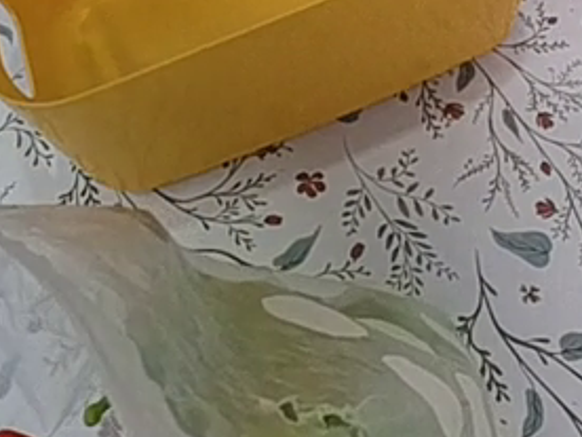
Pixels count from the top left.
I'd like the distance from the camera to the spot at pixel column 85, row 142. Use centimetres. 33.7 cm
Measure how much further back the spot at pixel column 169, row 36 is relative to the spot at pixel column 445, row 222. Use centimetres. 8.0 cm
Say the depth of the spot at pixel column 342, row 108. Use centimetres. 39.2 cm
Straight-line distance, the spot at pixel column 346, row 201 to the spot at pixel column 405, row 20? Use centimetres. 10.4 cm
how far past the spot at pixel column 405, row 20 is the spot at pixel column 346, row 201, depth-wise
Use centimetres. 5.2 cm
